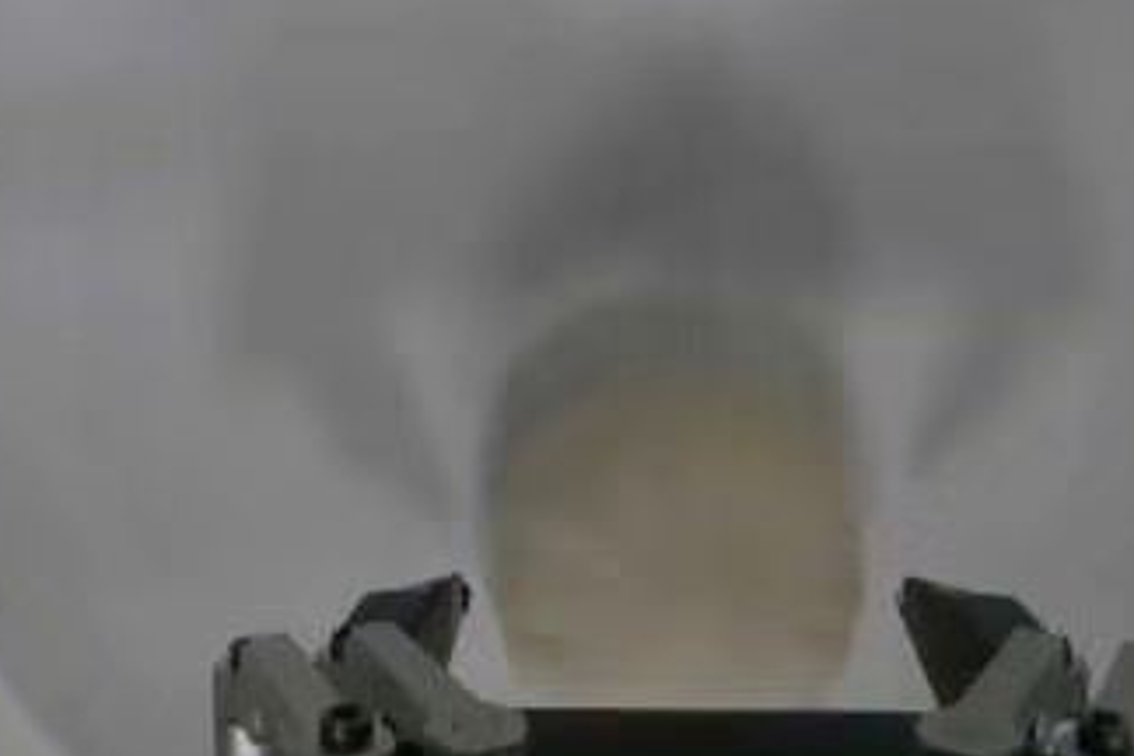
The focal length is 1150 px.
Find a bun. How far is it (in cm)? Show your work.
Location: (673, 488)
Opposite edges: (484, 500), (855, 500)
Apparent span = 855 − 484 = 371 px
Real span ≈ 8.4 cm
Depth = focal length × real span ÷ apparent span = 1150 × 8.4 ÷ 371 = 26.0 cm
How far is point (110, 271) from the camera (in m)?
0.236
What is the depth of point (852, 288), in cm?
26.3
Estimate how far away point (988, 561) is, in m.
0.268
